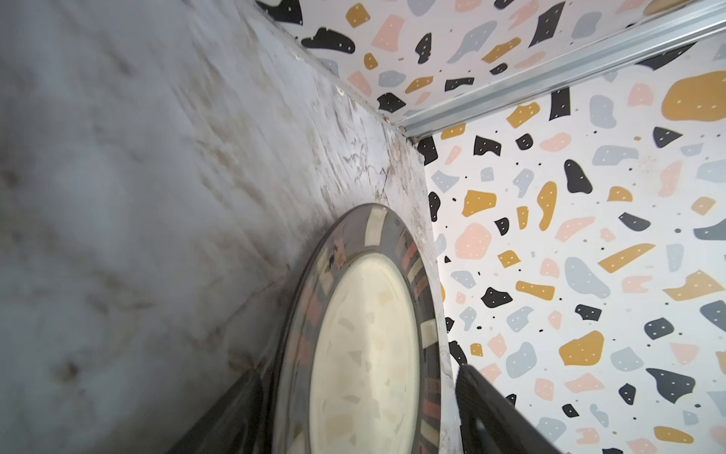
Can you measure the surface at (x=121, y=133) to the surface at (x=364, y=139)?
Roughly 188 mm.
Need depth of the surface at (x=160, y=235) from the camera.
89 mm, roughly.
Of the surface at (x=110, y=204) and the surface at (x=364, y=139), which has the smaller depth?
The surface at (x=110, y=204) is in front.
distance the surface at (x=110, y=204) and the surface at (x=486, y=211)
The distance is about 451 mm.
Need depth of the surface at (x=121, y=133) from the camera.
The surface at (x=121, y=133) sits about 83 mm away.
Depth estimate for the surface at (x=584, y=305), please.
Estimated at 370 mm.
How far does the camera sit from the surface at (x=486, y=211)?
Somewhere near 423 mm.
